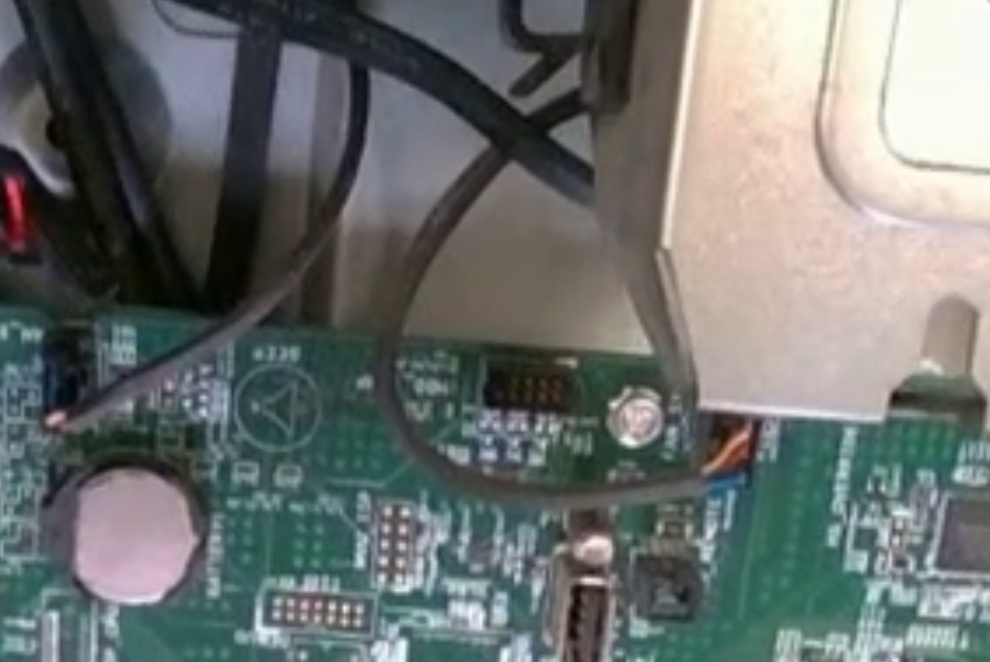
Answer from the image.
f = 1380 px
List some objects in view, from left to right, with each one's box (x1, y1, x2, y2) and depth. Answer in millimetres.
silver coin cell battery: [42, 459, 210, 606]; 194 mm
black cable: [206, 32, 283, 308]; 203 mm
black cable: [371, 95, 710, 511]; 146 mm

